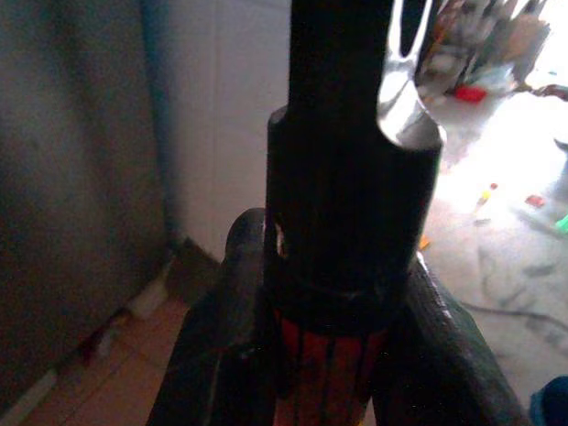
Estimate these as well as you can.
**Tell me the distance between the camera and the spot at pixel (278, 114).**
6.5 centimeters

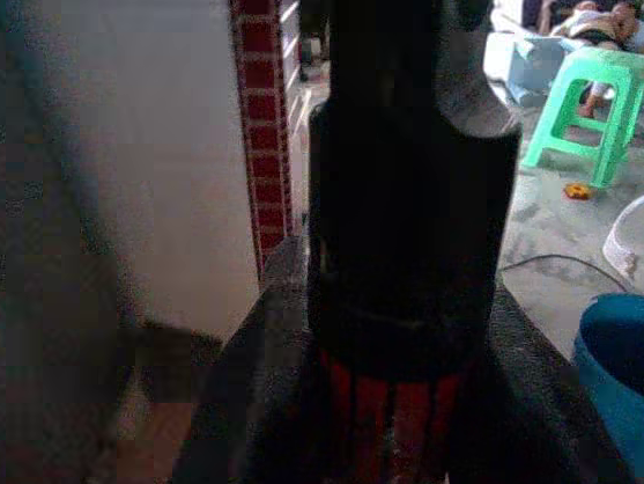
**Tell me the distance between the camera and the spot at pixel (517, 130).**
6.0 centimeters

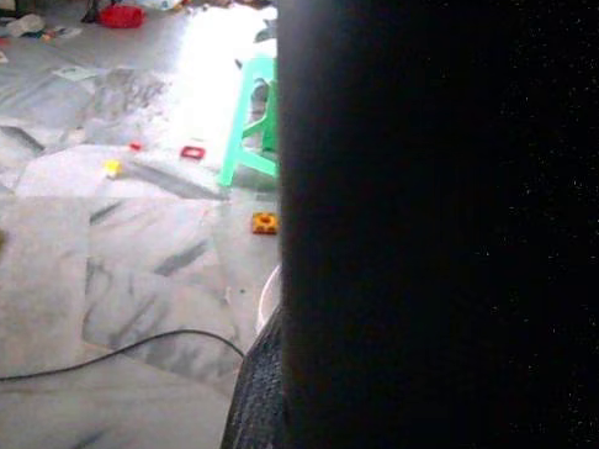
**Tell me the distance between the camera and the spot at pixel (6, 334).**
95.9 centimeters

